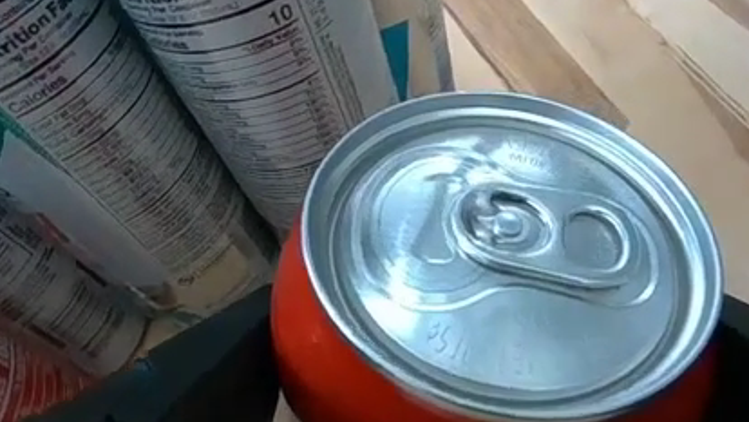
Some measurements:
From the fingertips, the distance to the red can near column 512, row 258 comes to 4 centimeters.
